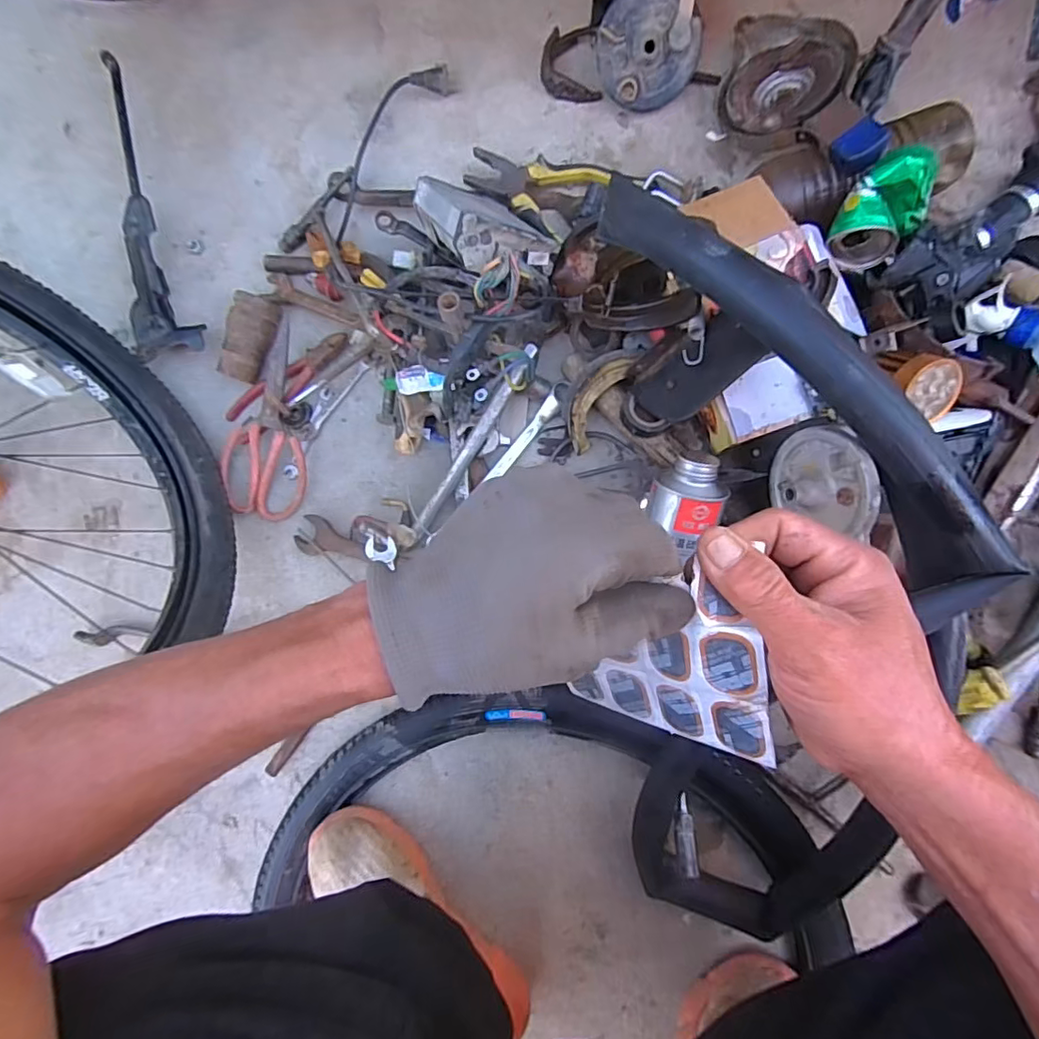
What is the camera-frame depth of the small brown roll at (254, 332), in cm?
58.7
